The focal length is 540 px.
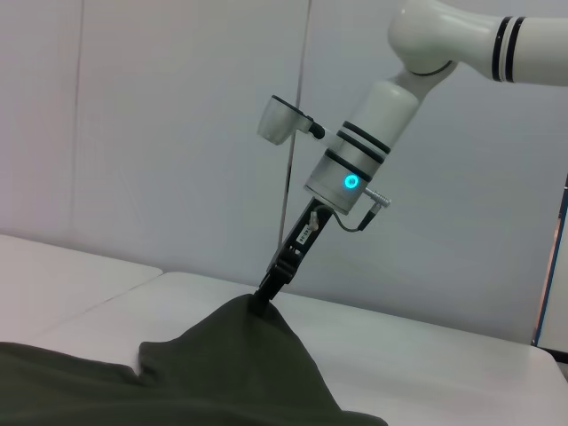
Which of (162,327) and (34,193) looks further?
(34,193)

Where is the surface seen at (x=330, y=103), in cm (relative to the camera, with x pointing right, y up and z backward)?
(7.6, 16.5, -78.8)

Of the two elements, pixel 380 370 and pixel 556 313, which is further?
pixel 556 313

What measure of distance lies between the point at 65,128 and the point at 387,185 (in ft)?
1.764

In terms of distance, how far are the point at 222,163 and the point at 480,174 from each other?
380 mm

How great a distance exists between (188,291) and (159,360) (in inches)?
9.84

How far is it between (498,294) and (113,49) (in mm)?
690

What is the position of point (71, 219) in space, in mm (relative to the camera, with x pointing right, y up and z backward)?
(-354, -6, -935)

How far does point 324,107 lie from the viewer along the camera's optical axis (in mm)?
791

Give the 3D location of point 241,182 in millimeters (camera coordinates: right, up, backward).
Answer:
(-57, 53, -843)

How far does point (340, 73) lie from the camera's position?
778 millimetres

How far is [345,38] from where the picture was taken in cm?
76.9

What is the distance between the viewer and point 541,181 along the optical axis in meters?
0.732

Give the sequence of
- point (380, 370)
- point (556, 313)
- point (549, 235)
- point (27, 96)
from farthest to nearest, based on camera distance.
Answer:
point (556, 313) > point (27, 96) > point (549, 235) > point (380, 370)

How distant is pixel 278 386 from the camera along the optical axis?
523mm

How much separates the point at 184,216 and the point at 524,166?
0.510 metres

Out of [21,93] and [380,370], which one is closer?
[380,370]

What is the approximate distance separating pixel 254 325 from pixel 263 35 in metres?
0.436

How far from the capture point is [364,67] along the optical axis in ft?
2.519

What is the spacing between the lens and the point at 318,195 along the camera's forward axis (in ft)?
1.672

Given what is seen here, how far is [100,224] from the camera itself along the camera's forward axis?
92.2 centimetres

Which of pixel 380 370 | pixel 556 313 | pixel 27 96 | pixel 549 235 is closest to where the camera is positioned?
pixel 380 370

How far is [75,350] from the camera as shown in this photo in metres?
0.572
